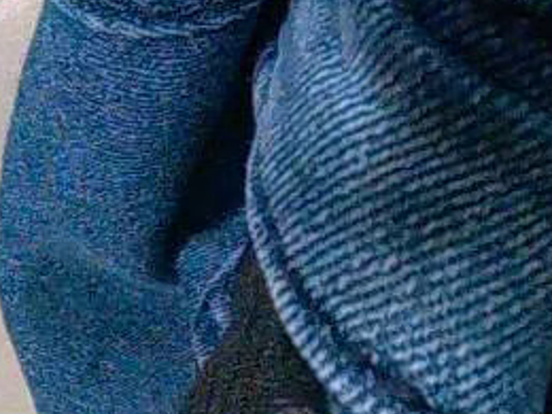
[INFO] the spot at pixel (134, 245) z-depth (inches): 4.5
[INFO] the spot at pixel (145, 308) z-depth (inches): 4.8
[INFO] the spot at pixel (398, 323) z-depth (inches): 2.3
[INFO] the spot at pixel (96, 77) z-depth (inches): 3.8
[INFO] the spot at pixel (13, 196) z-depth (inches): 4.7
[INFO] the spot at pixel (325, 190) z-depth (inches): 2.4
